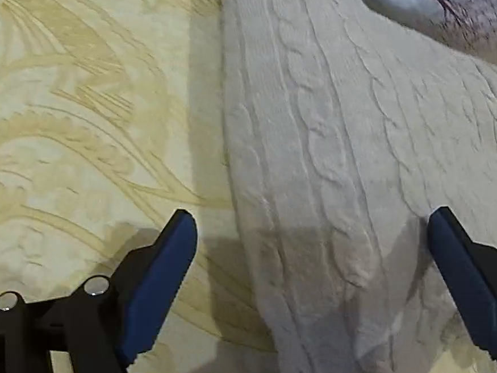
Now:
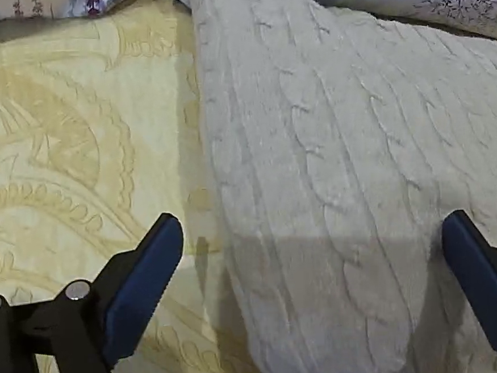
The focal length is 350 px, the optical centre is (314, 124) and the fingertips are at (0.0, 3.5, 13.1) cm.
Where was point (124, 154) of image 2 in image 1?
[159, 102]
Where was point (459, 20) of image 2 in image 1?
[450, 43]
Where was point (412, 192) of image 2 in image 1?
[402, 173]
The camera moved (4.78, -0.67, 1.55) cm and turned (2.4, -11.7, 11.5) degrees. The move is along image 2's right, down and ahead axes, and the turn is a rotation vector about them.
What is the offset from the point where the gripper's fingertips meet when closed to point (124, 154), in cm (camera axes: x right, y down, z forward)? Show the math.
In image 1: (159, 102)
Lens distortion: too large to triangulate
Depth by eye ≈ 14.3 cm
Right of the camera ≈ -8.7 cm
Down from the camera ≈ 1.4 cm
From the fingertips = (right, down, depth) - fingertips = (-8.7, 1.4, 14.3) - (0.0, 3.5, 13.1) = (-8.7, -2.1, 1.2) cm
If I closed now, would that point be between the fingertips? no
